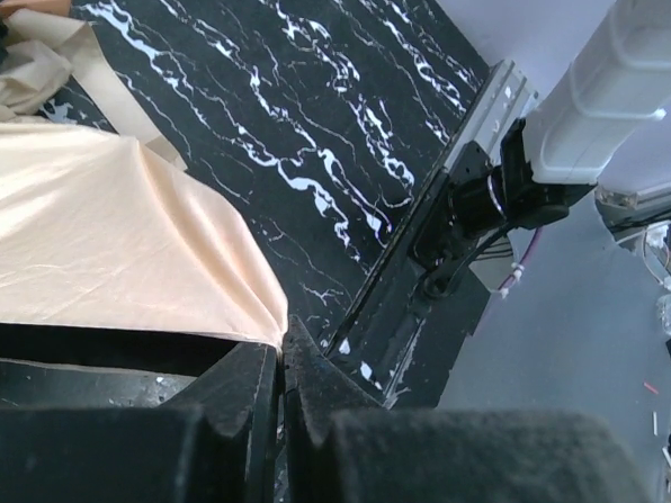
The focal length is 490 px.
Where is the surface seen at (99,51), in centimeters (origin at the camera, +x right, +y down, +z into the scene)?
(-18.3, -15.6, 35.9)

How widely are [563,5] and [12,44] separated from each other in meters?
0.62

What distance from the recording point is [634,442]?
66.0cm

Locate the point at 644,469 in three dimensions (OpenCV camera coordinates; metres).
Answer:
(0.393, 0.280, 0.657)

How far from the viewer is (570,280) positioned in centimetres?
66.7

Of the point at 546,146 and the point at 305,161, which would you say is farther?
the point at 305,161

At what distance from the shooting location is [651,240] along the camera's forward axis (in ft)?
2.65

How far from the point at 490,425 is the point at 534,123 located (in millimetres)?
433

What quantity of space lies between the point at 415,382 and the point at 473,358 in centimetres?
8.8

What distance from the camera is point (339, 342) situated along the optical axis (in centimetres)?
42.7

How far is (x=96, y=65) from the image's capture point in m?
0.36

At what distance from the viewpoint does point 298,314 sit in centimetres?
40.7

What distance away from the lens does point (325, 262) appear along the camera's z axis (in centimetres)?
43.7

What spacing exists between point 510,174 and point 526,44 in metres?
0.32

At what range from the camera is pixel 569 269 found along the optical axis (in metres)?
0.67

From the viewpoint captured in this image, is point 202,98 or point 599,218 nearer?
point 202,98

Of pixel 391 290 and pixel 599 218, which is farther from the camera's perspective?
pixel 599 218

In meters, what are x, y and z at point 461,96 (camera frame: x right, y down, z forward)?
(0.156, -0.195, 0.630)

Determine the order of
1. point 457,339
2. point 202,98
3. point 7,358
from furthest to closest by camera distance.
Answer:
point 457,339 → point 202,98 → point 7,358

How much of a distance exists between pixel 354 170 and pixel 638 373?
0.52 m

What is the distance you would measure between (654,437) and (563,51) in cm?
53.2

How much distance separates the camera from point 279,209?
422mm

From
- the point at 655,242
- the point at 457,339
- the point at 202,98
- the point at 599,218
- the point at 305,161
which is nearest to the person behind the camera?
the point at 202,98
